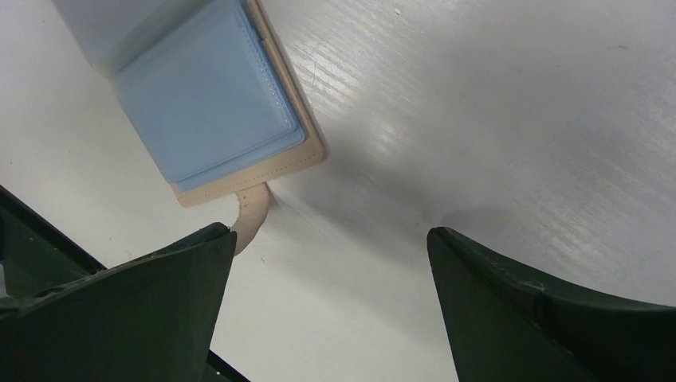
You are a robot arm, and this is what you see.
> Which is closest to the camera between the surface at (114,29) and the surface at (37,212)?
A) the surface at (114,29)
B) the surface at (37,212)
A
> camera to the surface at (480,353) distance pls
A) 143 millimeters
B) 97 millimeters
B
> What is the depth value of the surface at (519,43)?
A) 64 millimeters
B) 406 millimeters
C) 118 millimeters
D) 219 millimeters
C
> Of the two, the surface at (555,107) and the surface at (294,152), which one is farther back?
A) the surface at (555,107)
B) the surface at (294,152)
B
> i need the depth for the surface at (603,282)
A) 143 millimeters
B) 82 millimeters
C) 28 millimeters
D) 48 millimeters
A
